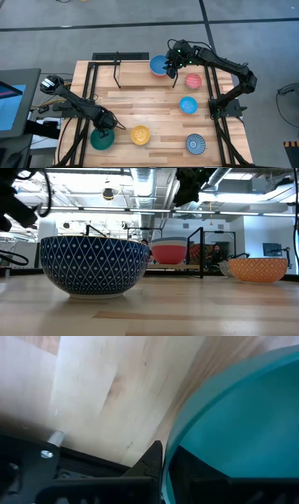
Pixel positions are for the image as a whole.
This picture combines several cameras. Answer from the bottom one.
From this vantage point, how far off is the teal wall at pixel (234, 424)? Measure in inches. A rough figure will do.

It's roughly 5 in from the lens.

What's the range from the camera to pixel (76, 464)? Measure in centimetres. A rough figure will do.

Roughly 17 cm from the viewpoint.

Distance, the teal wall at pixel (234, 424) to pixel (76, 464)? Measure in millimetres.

approx 167 mm

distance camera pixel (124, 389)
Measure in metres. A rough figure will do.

Pixel (124, 389) sits about 0.13 m away.

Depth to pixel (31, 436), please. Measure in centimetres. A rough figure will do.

About 17 cm.

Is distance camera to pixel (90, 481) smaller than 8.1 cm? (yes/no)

yes

